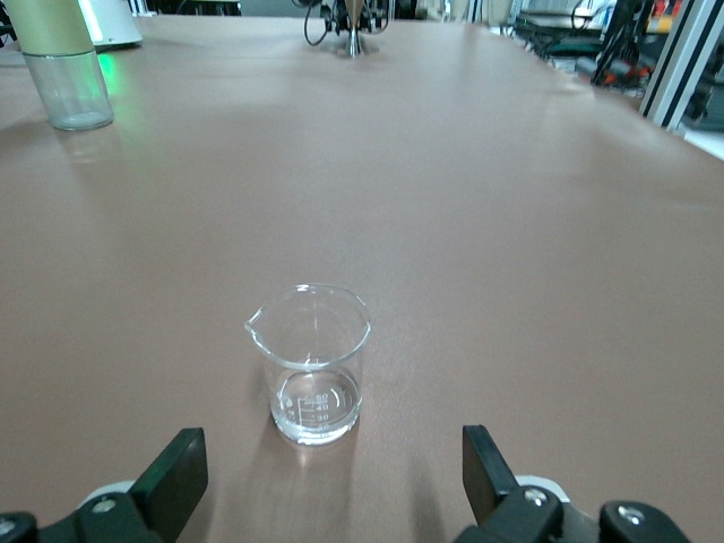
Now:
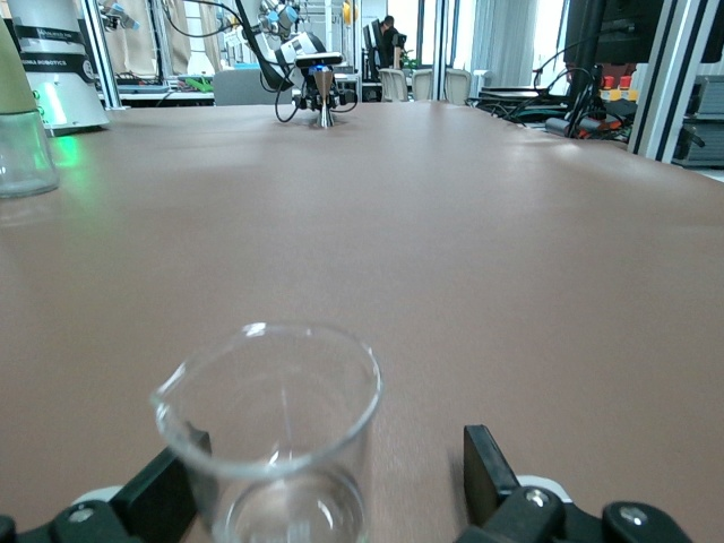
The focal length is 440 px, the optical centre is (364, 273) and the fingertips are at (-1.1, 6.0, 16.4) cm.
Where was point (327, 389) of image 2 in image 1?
[341, 321]
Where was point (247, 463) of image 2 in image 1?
[292, 361]
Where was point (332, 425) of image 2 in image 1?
[341, 344]
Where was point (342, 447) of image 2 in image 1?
[347, 358]
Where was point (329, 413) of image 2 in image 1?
[341, 336]
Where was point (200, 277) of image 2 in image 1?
[244, 223]
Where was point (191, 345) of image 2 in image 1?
[242, 281]
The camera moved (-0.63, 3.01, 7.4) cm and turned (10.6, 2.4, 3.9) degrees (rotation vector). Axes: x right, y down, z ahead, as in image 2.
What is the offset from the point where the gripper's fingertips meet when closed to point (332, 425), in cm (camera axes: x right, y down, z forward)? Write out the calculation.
Match in image 1: (341, 344)
Lens distortion: small, but the parallax is too slight for a reliable depth
Estimated depth ~ 16.7 cm
Right of the camera = (x - centre x) * depth / focal length = (332 - 364) * 16.7 / 440 = -1.2 cm
Down from the camera = (y - centre y) * depth / focal length = (425 - 273) * 16.7 / 440 = 5.8 cm
Offset = (right, down, depth) - fingertips = (-1.2, 5.8, 16.7) - (-1.1, 6.0, 16.4) = (-0.1, -0.2, 0.3) cm
Between the fingers? yes
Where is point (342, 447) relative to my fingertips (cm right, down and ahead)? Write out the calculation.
Match in image 1: (347, 358)
Lens distortion: small
Corrected for the turn = (347, 358) rotated by (-10.6, -2.4, -3.9) degrees = (336, 449)
Parallax in x = 336 - 342 = -6 px, too small to triangulate
Estimated depth ~ 14.9 cm
Right of the camera = (x - centre x) * depth / focal length = (342 - 364) * 14.9 / 440 = -0.7 cm
Down from the camera = (y - centre y) * depth / focal length = (447 - 273) * 14.9 / 440 = 5.9 cm
Offset = (right, down, depth) - fingertips = (-0.7, 5.9, 14.9) - (-1.1, 6.0, 16.4) = (0.4, -0.1, -1.5) cm
Between the fingers? yes
